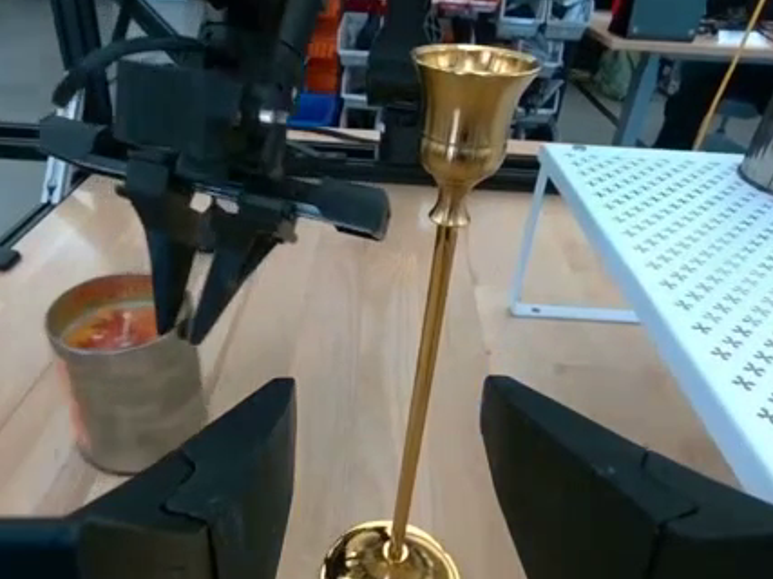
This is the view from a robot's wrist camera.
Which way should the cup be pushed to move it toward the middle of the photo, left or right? right
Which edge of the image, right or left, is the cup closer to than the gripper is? left
